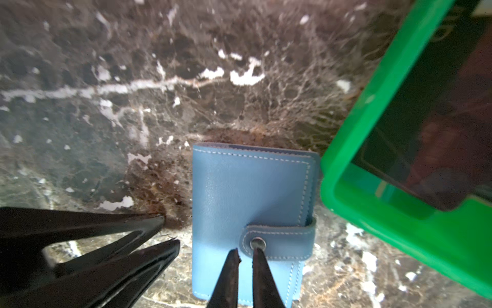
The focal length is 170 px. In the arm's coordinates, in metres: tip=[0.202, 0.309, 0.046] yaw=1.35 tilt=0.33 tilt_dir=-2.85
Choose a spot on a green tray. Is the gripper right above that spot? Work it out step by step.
Green tray: at (359, 124)
Where the gripper would land: (245, 245)
Error right in the picture ≈ 0.047 m
Error up in the picture ≈ 0.067 m
Picture right, in the arm's axes = (cos(yaw), sin(yaw)) = (cos(1.35), sin(1.35)) = (0.219, 0.976)
Picture up, in the arm's axes = (-sin(yaw), cos(yaw)) = (-0.976, 0.219)
Move = error right × picture right + error up × picture up = 0.047 × (0.219, 0.976) + 0.067 × (-0.976, 0.219) = (-0.055, 0.061) m
Target = tip + move = (0.202, 0.309) + (-0.055, 0.061) = (0.147, 0.370) m
Distance to move = √((-0.055)² + 0.061²) = 0.082 m
Lined up (within 0.02 m)? 0.082 ≥ 0.02, so no
